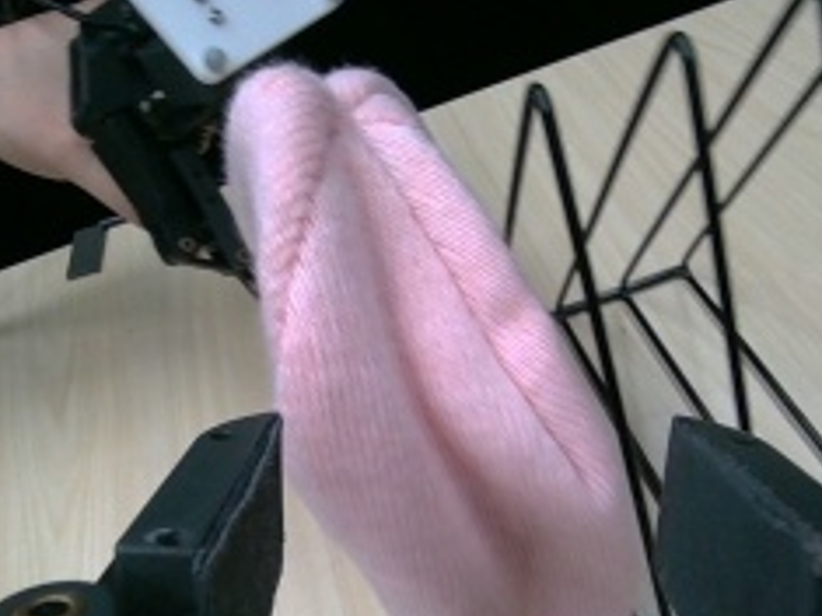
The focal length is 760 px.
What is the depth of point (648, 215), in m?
0.386
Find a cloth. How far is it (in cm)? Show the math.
Location: (452, 449)
Edge pixels: (309, 506), (568, 347)
Size in the image = sqrt((568 - 309)^2 + (506 - 347)^2) = 304 px
True size ≈ 5.8 cm
Depth = focal length * true size / size in the image = 760 * 5.8 / 304 = 14.5 cm
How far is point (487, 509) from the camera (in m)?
0.149
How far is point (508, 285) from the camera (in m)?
0.146
